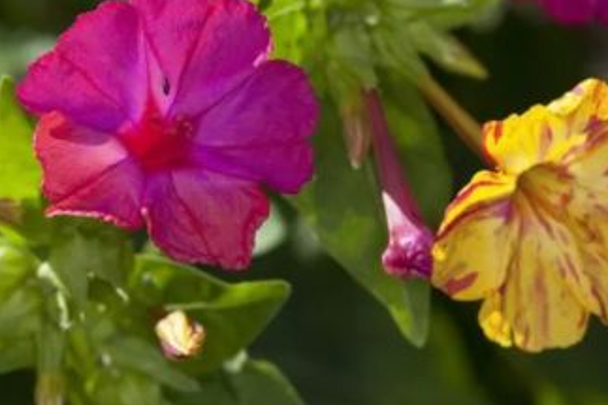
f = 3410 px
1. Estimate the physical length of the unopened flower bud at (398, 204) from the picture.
2.0 centimetres
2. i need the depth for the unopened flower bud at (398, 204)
36.6 centimetres
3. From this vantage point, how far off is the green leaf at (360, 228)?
37.5 centimetres
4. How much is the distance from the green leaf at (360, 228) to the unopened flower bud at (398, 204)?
1.0 centimetres
